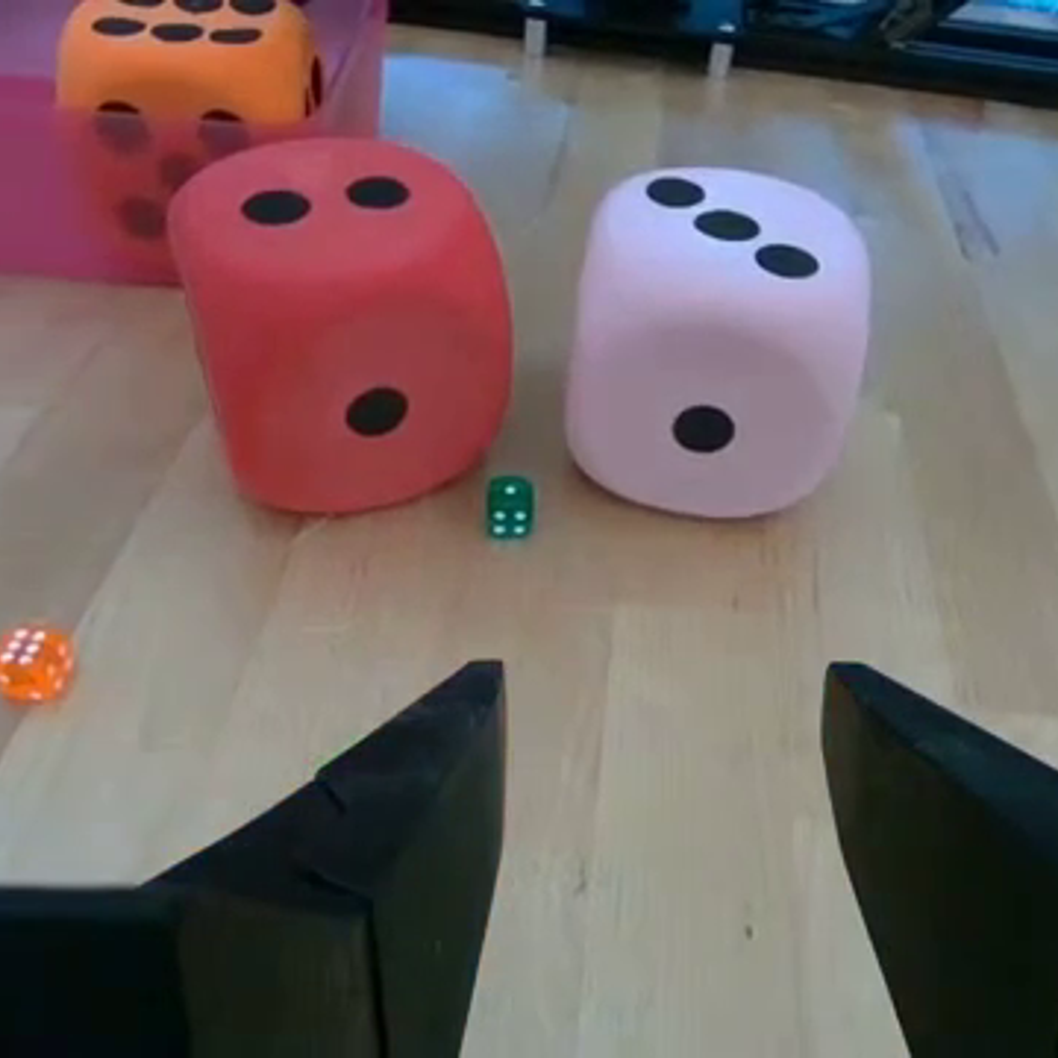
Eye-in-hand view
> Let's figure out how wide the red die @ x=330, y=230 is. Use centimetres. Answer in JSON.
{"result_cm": 8.2}
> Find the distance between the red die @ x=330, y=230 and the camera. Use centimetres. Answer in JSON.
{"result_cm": 24.6}
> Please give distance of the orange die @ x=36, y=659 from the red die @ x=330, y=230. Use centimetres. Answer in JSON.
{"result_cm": 13.1}
